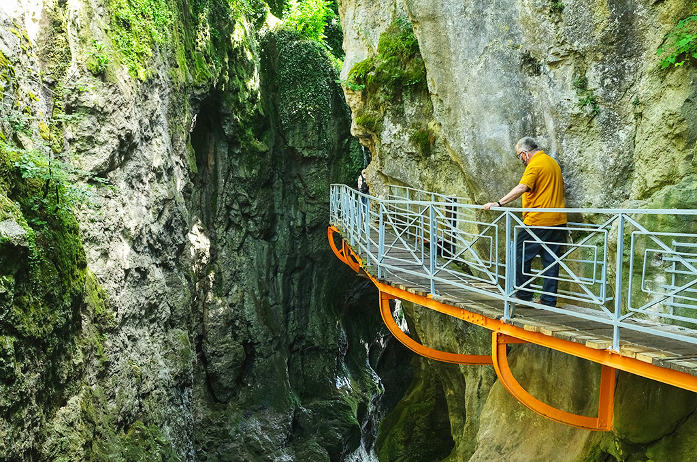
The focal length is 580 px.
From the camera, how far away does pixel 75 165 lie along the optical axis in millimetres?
7883

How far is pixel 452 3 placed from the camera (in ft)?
25.3

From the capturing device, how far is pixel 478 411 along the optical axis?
29.0 ft

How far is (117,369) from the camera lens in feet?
26.5

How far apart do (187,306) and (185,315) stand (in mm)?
238

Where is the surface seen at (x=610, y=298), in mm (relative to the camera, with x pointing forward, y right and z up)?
(4039, 1834, -475)

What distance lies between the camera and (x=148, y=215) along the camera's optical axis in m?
9.72

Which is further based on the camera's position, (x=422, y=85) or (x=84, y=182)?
(x=422, y=85)

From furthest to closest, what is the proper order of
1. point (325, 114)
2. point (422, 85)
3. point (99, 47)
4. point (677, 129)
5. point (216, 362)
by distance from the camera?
point (325, 114)
point (216, 362)
point (422, 85)
point (99, 47)
point (677, 129)

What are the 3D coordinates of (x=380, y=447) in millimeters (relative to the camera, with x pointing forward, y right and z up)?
(13883, 762, -5206)

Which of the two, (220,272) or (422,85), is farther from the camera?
(220,272)

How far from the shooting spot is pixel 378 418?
18125 millimetres

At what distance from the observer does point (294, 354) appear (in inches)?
672

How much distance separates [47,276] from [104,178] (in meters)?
2.53

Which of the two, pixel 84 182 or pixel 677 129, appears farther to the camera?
pixel 84 182

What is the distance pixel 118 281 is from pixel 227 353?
631 cm

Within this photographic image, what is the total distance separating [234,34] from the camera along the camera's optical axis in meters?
15.0

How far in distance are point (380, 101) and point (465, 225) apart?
3.18 metres

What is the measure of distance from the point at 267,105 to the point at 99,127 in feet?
29.1

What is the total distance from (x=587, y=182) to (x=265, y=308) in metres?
11.3

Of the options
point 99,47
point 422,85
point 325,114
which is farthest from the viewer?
point 325,114

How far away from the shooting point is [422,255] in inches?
249

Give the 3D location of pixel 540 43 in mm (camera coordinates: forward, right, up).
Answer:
(6703, 2229, 2173)
